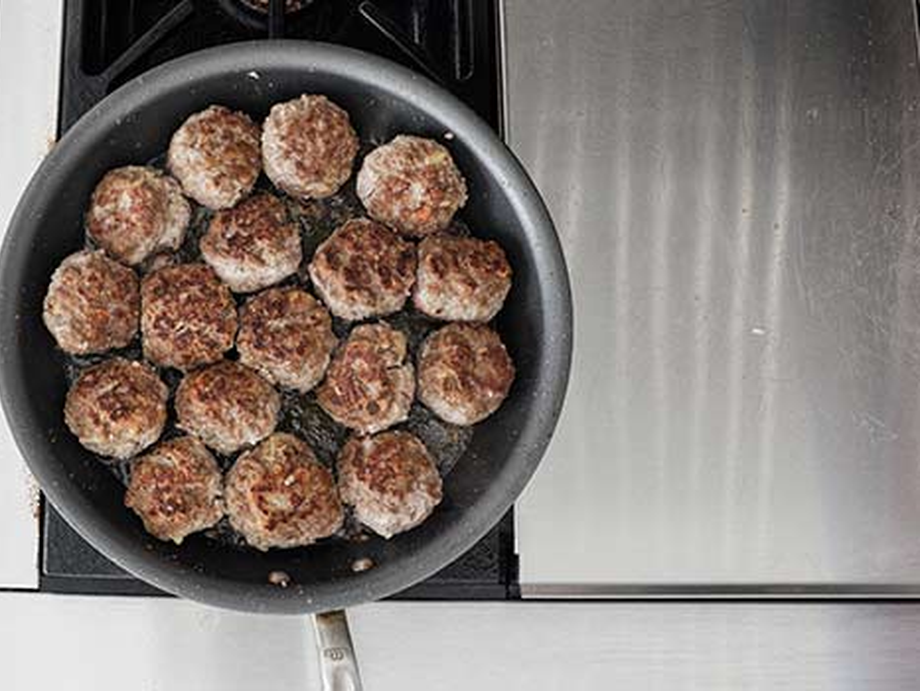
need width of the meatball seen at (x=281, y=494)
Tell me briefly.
I'd say 6.2 centimeters.

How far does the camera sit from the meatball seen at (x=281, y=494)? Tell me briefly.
The camera is 94.3 centimeters from the meatball seen at (x=281, y=494).

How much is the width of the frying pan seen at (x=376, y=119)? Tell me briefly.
About 31.8 centimeters, judging by the image.

